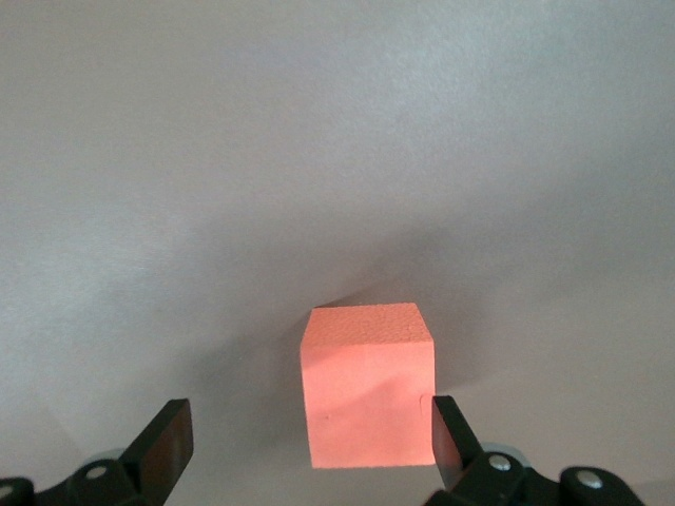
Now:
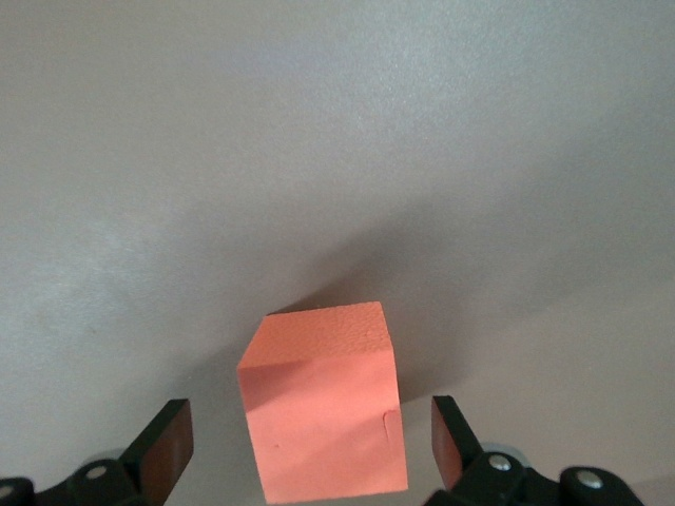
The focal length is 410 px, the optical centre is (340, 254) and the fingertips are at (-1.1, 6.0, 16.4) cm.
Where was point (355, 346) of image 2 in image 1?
[400, 336]
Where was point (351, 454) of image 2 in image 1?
[390, 429]
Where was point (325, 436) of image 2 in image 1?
[369, 412]
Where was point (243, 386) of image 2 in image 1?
[303, 363]
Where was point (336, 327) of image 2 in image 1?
[380, 321]
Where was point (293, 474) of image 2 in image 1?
[338, 443]
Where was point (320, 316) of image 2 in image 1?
[363, 311]
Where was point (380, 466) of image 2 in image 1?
[413, 441]
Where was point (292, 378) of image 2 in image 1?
[346, 360]
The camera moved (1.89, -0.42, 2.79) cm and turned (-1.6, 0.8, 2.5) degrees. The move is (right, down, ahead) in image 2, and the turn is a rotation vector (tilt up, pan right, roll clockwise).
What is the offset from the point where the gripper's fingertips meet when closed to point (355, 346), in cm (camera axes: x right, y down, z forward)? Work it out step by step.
Match in image 1: (400, 336)
Lens distortion: small
With the camera's turn undone = (400, 336) rotated by (1.6, -0.8, -2.5) degrees = (397, 321)
Parallax in x = 397 − 355 = 42 px
Pixels from centre = 397 − 340 = 57 px
Depth = (focal length × move right − pixels from centre × move ahead) ÷ parallax = (410 × 1.89 − 57 × 2.79) ÷ 42 = (774.9 − 159.03) ÷ 42 = 615.87 ÷ 42 = 14.7 cm
Right of the camera = (x − centre x) × depth ÷ focal length = (355 − 340) × 14.7 ÷ 410 = 0.5 cm
Down from the camera = (y − centre y) × depth ÷ focal length = (346 − 254) × 14.7 ÷ 410 = 3.3 cm
From the fingertips = (right, down, depth) − fingertips = (0.5, 3.3, 14.7) − (-1.1, 6.0, 16.4) = (1.6, -2.7, -1.7) cm
Between the fingers? no
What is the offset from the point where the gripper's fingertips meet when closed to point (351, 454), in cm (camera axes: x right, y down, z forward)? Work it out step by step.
Match in image 1: (390, 429)
Lens distortion: small
With the camera's turn undone = (390, 429) rotated by (1.6, -0.8, -2.5) degrees = (391, 413)
Parallax in y = 413 − 454 = -41 px
Pixels from centre = 413 − 254 = 159 px
Depth = (focal length × move down − pixels from centre × move ahead) ÷ parallax = (410 × (-0.42) − 159 × 2.79) ÷ (-41) = (-172.2 − 443.61) ÷ (-41) = -615.81 ÷ (-41) = 15.0 cm
Right of the camera = (x − centre x) × depth ÷ focal length = (351 − 340) × 15.0 ÷ 410 = 0.4 cm
Down from the camera = (y − centre y) × depth ÷ focal length = (454 − 254) × 15.0 ÷ 410 = 7.3 cm
From the fingertips = (right, down, depth) − fingertips = (0.4, 7.3, 15.0) − (-1.1, 6.0, 16.4) = (1.5, 1.3, -1.4) cm
Between the fingers? maybe
